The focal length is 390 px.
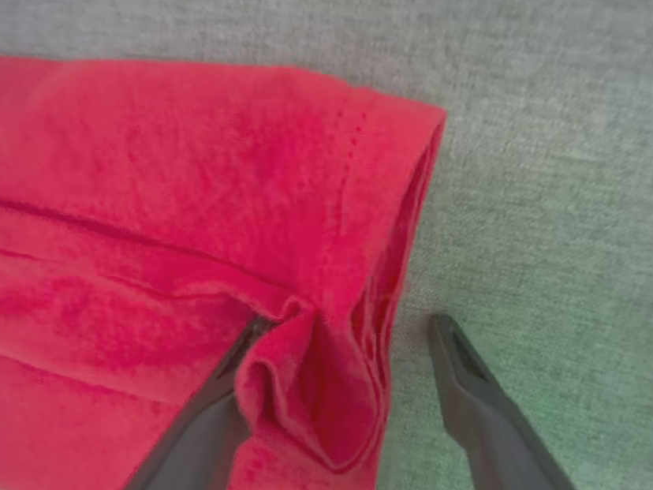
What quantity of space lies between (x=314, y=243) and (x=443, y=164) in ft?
0.11

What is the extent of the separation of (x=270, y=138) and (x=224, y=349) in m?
0.06

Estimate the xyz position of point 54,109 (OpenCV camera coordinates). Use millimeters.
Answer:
(-69, -34, 104)

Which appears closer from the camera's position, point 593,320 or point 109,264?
point 593,320

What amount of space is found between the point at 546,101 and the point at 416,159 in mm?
30

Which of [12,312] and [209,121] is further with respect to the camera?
[12,312]

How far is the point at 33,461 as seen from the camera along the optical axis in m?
0.13

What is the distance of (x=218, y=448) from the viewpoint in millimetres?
69

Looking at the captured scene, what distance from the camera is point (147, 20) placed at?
101 millimetres

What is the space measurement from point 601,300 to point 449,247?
0.118ft

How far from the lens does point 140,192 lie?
103mm

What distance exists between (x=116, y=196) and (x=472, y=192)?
0.09 meters

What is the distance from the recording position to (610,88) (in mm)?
79

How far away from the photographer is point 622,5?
78 mm

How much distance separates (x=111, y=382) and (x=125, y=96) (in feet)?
0.26

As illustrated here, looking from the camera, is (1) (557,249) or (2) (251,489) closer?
(1) (557,249)

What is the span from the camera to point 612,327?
0.273ft

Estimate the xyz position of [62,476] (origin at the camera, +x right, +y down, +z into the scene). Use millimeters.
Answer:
(-88, 76, 122)

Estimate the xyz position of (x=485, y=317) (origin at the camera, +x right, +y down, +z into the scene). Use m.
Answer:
(0.038, 0.017, 0.090)

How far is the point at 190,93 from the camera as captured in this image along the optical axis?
0.314ft

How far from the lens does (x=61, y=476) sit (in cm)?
12.3
